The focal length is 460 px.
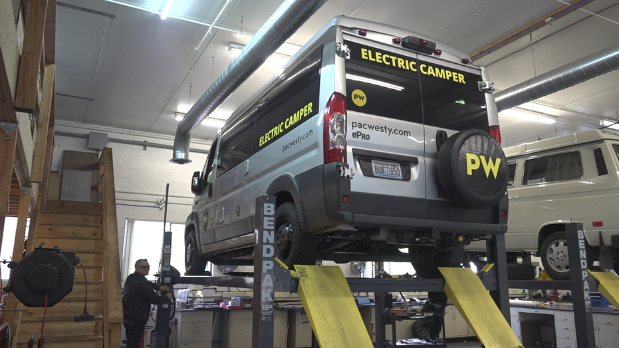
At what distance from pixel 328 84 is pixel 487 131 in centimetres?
170

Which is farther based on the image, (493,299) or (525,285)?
(525,285)

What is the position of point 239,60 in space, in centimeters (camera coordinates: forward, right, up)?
(788, -121, 195)

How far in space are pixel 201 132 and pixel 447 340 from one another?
9.65 meters

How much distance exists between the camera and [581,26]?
861 centimetres

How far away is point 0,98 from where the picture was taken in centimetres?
344

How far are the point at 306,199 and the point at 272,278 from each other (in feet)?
2.68

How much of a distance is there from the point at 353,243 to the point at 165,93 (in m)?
8.80

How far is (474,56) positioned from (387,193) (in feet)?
22.6

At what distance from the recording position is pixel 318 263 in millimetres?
4668

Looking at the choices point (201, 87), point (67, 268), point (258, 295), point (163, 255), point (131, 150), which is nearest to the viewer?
point (258, 295)

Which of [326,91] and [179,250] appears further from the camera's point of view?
[179,250]

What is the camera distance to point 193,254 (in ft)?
24.2

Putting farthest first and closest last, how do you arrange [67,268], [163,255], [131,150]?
[131,150]
[163,255]
[67,268]

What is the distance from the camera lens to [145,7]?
308 inches

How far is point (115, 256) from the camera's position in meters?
7.22

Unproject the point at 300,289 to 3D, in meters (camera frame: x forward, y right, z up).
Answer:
(3.19, -0.06, -0.81)

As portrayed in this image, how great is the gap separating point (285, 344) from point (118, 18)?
821cm

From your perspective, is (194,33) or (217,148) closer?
(217,148)

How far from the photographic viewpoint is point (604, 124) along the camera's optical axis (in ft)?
44.7

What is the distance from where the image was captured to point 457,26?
851 centimetres

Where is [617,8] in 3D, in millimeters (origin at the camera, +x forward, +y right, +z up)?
(8094, 5442, 2915)

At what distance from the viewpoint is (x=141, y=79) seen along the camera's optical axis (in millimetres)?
10742
